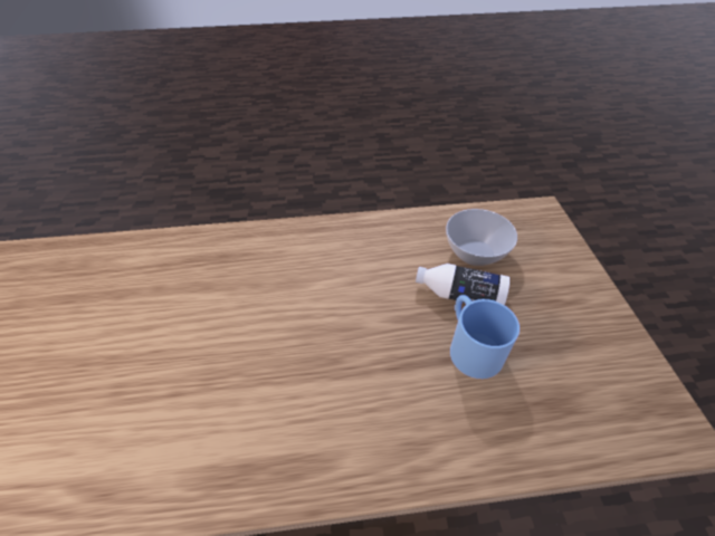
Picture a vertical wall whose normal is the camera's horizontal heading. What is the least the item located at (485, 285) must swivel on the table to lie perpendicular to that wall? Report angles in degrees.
72
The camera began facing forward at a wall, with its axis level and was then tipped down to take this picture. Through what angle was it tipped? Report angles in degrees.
48
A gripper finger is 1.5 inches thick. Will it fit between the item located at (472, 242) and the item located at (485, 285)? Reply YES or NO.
NO
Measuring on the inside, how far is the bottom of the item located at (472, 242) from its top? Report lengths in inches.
2.2
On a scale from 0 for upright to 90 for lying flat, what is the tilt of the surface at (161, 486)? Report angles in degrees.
90
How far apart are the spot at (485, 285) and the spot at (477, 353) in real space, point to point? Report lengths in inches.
5.8
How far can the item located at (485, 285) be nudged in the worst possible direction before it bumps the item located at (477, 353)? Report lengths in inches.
1.0
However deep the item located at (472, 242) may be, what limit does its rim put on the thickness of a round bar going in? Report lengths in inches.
5.2
